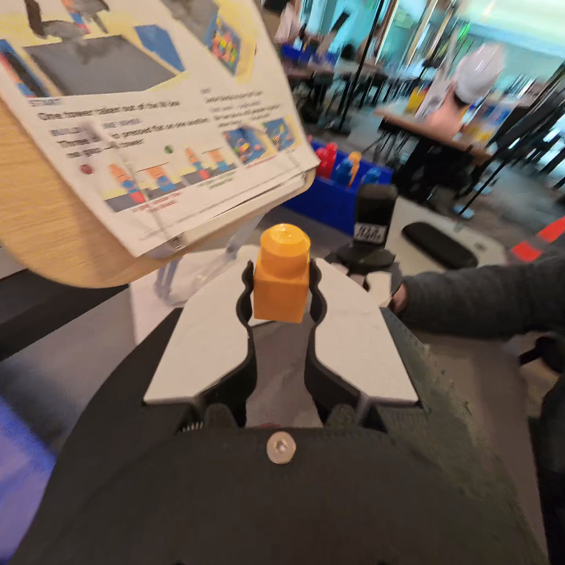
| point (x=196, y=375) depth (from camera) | 7 cm |
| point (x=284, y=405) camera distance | 28 cm |
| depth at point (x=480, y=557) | 4 cm |
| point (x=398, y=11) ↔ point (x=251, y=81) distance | 722 cm |
